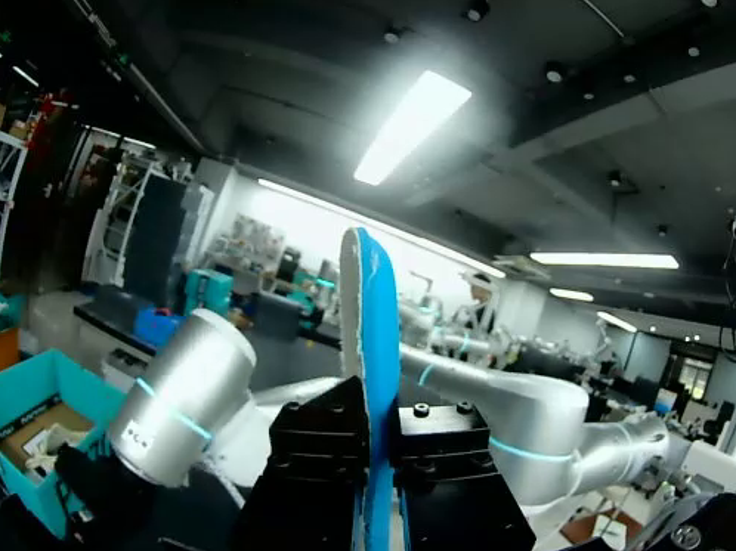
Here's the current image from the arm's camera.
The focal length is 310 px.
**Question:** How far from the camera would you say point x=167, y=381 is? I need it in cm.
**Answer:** about 23.5 centimetres

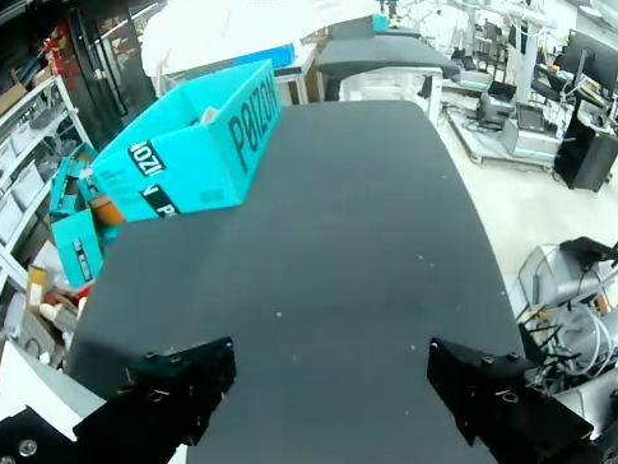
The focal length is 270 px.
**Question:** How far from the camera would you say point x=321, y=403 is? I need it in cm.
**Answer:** about 22.5 centimetres

